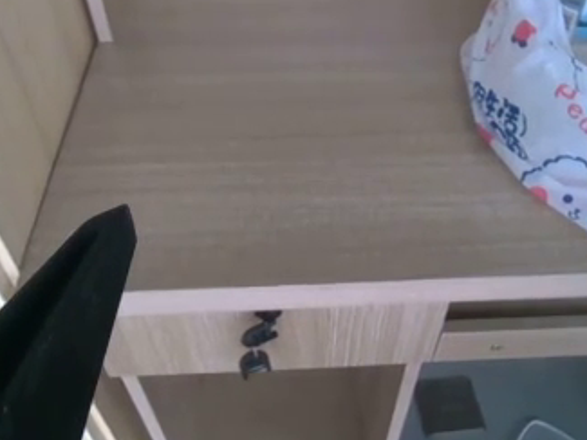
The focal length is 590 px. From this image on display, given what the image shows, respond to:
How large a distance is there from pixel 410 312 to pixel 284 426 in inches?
21.22

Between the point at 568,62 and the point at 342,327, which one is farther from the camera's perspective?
the point at 342,327

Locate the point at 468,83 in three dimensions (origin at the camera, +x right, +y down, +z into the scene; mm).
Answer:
(161, -124, 553)

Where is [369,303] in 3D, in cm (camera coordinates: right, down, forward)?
(5.5, 6.3, 43.4)

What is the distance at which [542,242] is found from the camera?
0.445 m

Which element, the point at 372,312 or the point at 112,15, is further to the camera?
the point at 112,15

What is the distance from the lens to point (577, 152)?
429mm

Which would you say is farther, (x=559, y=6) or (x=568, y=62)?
(x=559, y=6)

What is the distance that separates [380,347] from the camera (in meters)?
0.513

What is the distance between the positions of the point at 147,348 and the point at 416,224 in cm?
24.4

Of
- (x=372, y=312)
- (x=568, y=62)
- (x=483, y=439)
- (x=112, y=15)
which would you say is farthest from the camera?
(x=483, y=439)

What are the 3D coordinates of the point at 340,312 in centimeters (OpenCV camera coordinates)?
(3.7, 7.5, 46.9)

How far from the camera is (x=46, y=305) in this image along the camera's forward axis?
99 millimetres

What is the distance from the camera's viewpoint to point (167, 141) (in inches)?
20.64

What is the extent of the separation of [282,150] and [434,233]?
15.0cm

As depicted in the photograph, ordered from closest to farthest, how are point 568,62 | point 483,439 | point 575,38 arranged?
point 568,62
point 575,38
point 483,439

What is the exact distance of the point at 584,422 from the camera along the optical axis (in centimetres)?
107.0

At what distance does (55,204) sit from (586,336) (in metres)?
0.463

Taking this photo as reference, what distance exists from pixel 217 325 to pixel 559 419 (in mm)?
866

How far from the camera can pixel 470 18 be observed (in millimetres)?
658

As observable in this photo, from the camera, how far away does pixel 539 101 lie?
44.2 centimetres

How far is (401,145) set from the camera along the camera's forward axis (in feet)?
1.709

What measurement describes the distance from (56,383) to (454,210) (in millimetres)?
410
